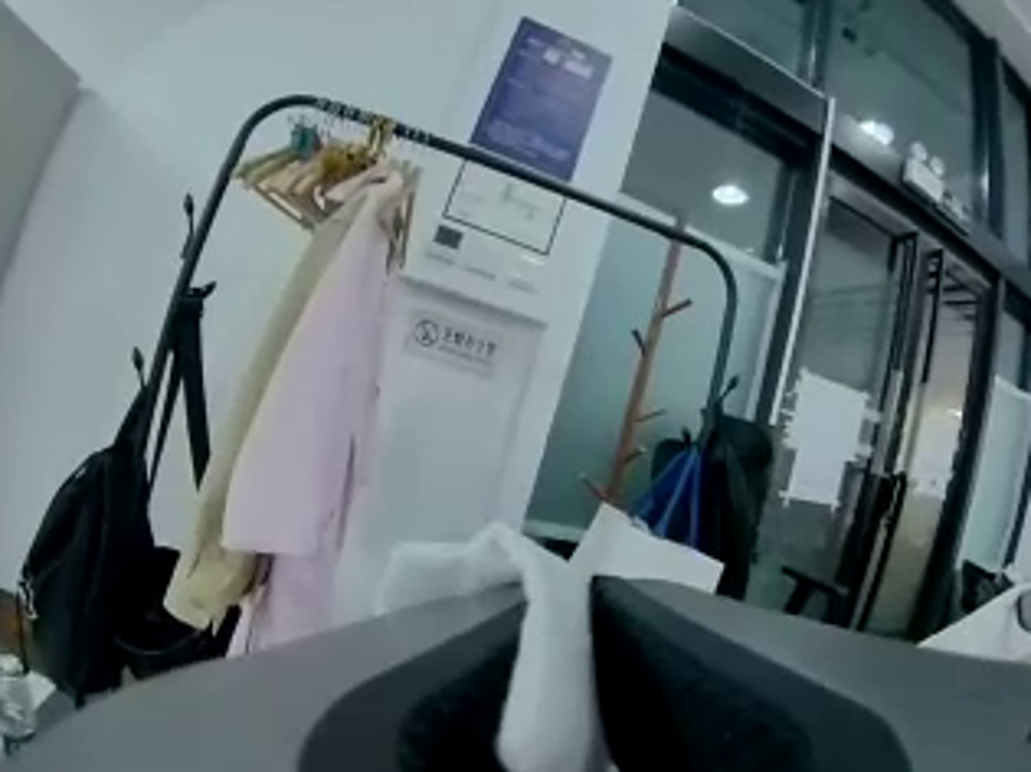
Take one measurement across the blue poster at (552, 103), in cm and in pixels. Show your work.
True size ≈ 29.5 cm
Edge pixels: (495, 78), (591, 120)
Apparent size = sqrt((591 - 495)^2 + (120 - 78)^2) = 105 px
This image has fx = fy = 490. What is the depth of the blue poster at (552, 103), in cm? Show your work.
Distance from the camera = focal length * true size / apparent size = 490 * 29.5 / 105 = 137.7 cm
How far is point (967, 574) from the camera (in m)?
2.415
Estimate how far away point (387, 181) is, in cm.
71.5
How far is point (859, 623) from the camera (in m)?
2.067
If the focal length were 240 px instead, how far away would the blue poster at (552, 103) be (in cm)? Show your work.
Distance from the camera = focal length * true size / apparent size = 240 * 29.5 / 105 = 67.4 cm
